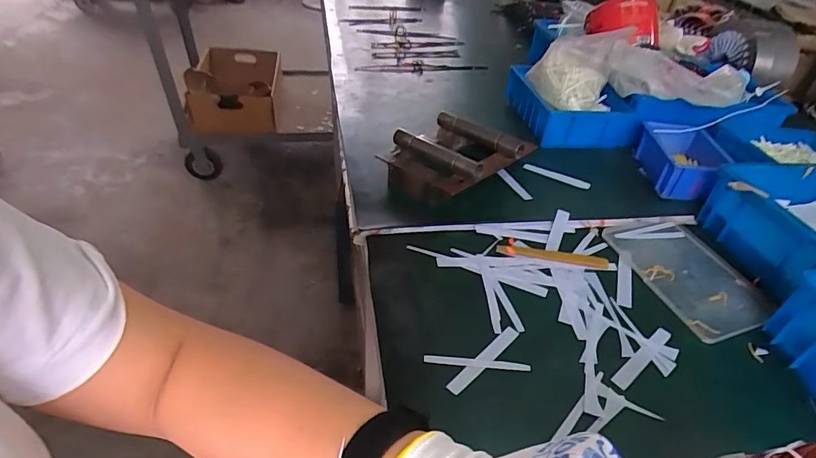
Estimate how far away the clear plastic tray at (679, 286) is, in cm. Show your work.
Endpoints: (630, 220), (744, 333)
True size ≈ 18.9 cm
Size in pixels = √((744 − 630)² + (333 − 220)²) = 161 px
Focal length ≈ 460 px
Depth = focal length × true size ÷ size in pixels = 460 × 18.9 ÷ 161 = 54.0 cm
